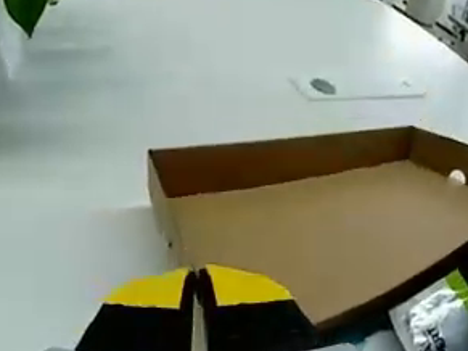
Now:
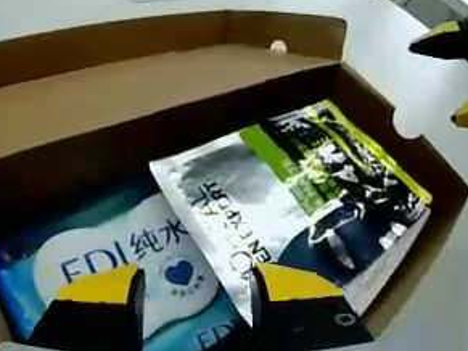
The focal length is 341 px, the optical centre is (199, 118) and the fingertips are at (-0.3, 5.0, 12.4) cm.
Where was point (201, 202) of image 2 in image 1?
[425, 344]
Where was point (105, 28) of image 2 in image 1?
[308, 142]
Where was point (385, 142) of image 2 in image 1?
out of view
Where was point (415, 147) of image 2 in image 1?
out of view
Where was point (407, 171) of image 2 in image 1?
out of view
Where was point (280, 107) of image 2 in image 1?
out of view
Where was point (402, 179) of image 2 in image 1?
out of view
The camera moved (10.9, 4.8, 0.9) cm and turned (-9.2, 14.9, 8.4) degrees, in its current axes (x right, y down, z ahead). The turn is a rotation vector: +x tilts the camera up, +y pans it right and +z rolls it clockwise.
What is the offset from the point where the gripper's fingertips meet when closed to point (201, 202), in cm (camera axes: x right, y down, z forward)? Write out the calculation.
Same point in image 1: (425, 344)
Lens distortion: too large to triangulate
Estimated depth ≈ 17.9 cm
Right of the camera = (x - centre x) × depth / focal length = (201 - 199) × 17.9 / 341 = 0.1 cm
Down from the camera = (y - centre y) × depth / focal length = (202 - 118) × 17.9 / 341 = 4.4 cm
From the fingertips = (right, down, depth) - fingertips = (0.1, 4.4, 17.9) - (-0.3, 5.0, 12.4) = (0.4, -0.6, 5.5) cm
Would closing now pinch that exact spot? no
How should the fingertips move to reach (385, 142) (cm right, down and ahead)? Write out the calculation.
Same point in image 1: out of view, so can't triangulate
Estimated depth ≈ 24.0 cm
Right of the camera ≈ 14.6 cm
Down from the camera ≈ 1.9 cm
From the fingertips = (right, down, depth) - fingertips = (14.6, 1.9, 24.0) - (-0.3, 5.0, 12.4) = (14.9, -3.1, 11.6) cm
Would closing now pinch that exact spot? no
